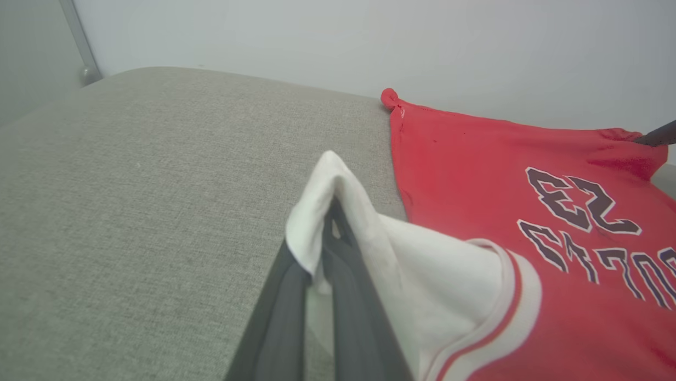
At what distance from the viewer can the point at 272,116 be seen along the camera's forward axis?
11.84 inches

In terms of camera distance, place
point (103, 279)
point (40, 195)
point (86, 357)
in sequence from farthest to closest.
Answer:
point (40, 195), point (103, 279), point (86, 357)

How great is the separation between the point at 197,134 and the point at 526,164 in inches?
13.83

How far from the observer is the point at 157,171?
0.210 m

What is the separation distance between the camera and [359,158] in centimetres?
25.9

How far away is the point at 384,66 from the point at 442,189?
0.391 m

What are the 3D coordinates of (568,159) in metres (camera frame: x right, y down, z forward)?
(0.285, -0.038, 0.326)

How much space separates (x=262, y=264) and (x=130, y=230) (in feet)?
0.299

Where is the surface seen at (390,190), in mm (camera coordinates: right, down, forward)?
(44, 0, 230)

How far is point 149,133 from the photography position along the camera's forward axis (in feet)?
0.809

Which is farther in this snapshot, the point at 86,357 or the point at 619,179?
the point at 619,179

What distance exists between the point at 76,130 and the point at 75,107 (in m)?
0.060

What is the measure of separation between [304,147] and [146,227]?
0.144 m

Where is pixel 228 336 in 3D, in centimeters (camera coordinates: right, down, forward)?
(-5.8, 7.7, 13.9)

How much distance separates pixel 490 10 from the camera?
0.460 meters

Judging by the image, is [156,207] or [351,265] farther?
[156,207]

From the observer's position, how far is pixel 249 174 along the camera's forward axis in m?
0.221

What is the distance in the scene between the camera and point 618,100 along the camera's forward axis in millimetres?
530

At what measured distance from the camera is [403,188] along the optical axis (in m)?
0.232

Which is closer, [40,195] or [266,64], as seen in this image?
[40,195]

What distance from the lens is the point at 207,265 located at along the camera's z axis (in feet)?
0.530

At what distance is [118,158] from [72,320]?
0.445 ft

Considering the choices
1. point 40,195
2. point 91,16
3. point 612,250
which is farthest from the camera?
point 91,16
